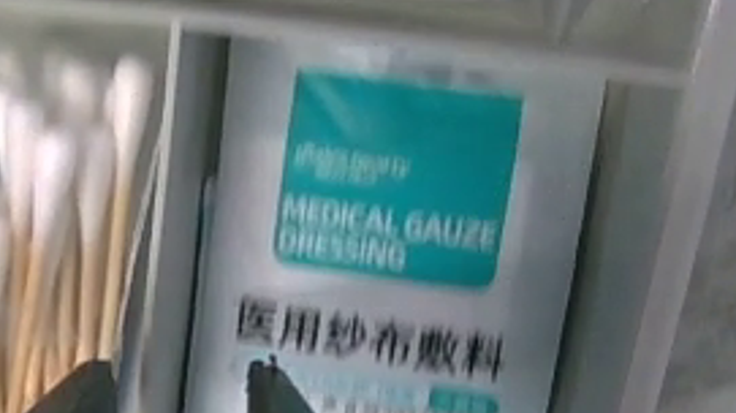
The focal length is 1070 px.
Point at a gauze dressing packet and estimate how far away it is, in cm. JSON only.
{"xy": [403, 183], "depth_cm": 16.9}
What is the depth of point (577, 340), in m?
0.175
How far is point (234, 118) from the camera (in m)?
0.173
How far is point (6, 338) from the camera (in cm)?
17.5
